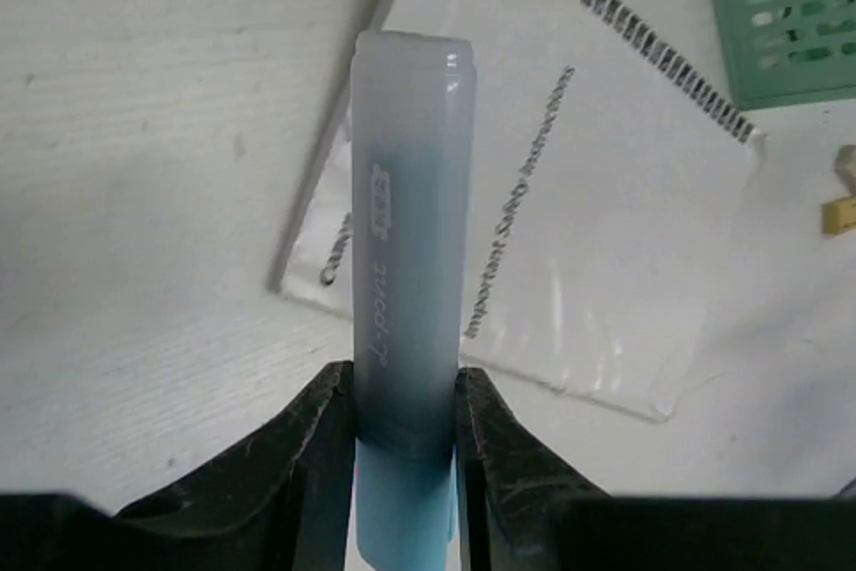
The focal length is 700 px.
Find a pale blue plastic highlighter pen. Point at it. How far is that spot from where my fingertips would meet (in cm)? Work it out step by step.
Where the fingertips would meet: at (407, 382), depth ≈ 14.9 cm
Pale blue plastic highlighter pen: at (412, 80), depth ≈ 11.0 cm
Ahead = object depth - fingertip depth = 11.0 - 14.9 = -3.9 cm
Right of the fingertips ≈ 0.2 cm
Down from the fingertips ≈ -5.2 cm
Total distance = sqrt(ahead^2 + right^2 + down^2) = sqrt((-3.9)^2 + 0.2^2 + (-5.2)^2) = 6.5 cm
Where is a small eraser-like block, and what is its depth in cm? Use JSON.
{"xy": [840, 213], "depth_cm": 48.4}
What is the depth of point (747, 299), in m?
0.45
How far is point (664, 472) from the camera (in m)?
0.42
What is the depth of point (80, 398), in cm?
23.4
